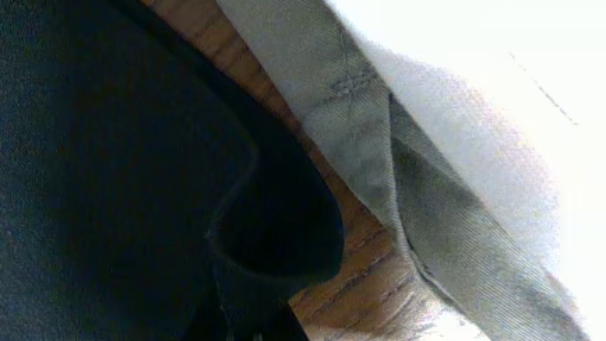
### Looking at this photo, what's the depth of the spot at (119, 106)?
The spot at (119, 106) has a depth from the camera of 91mm.

### Looking at this photo, what's the depth of the spot at (91, 309)?
The spot at (91, 309) has a depth from the camera of 102mm.

### Looking at this photo, what's the depth of the spot at (145, 171)?
The spot at (145, 171) has a depth from the camera of 94mm.

### Looking at this photo, what's the depth of the spot at (383, 288)?
The spot at (383, 288) has a depth from the camera of 97mm.

